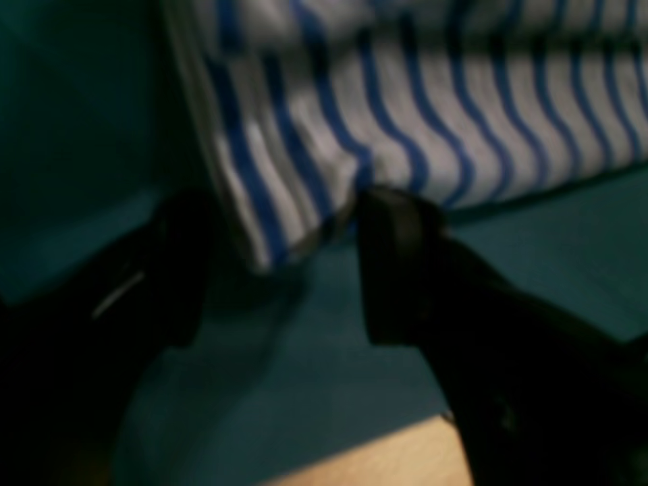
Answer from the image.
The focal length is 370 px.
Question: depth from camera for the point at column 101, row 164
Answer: 9.9 centimetres

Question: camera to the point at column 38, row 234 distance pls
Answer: 9.6 centimetres

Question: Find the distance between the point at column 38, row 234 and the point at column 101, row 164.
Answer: 2.6 centimetres

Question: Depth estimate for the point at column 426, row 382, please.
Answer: 14.7 centimetres

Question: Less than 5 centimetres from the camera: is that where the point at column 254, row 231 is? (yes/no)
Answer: No

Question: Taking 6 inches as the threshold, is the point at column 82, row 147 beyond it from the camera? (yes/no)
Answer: No

